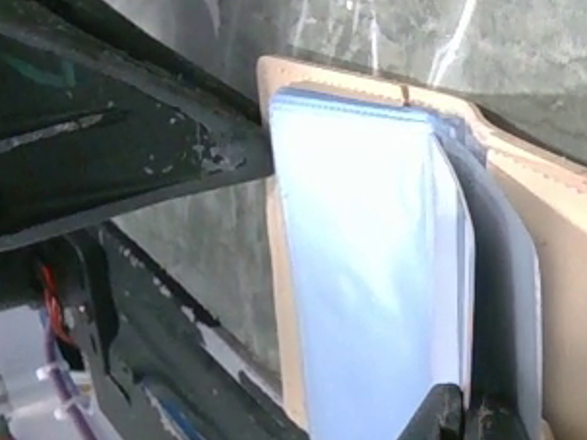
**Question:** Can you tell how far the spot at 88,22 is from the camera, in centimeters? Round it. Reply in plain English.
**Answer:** About 23 cm from the camera.

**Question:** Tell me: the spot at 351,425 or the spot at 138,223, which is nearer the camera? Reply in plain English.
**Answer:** Closer: the spot at 351,425

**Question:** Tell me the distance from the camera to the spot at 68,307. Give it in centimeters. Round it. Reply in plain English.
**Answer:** I'd estimate 46 cm.

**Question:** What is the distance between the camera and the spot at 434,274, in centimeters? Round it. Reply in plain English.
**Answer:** The spot at 434,274 sits about 17 cm away.

